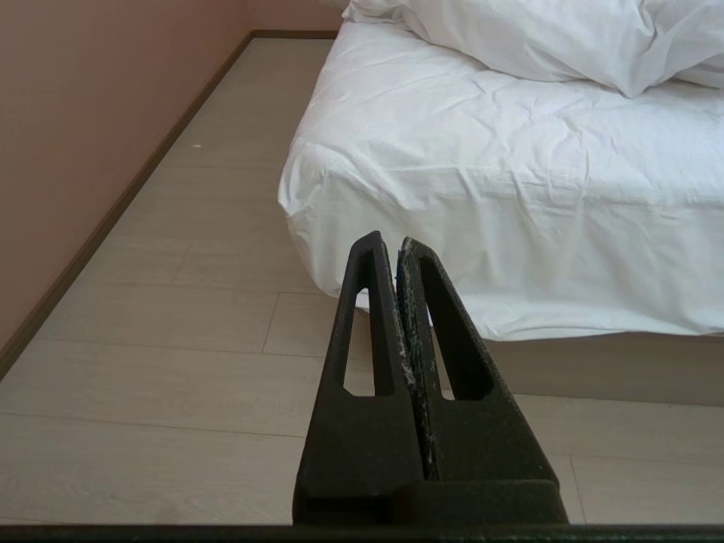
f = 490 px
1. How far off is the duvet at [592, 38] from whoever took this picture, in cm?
Around 71.0 centimetres.
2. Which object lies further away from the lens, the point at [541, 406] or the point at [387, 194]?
The point at [541, 406].
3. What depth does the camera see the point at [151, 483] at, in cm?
Around 88.7 centimetres.
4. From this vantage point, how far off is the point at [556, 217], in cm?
Around 65.5 centimetres.
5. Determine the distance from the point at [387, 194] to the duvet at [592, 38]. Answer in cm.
Around 38.2 centimetres.
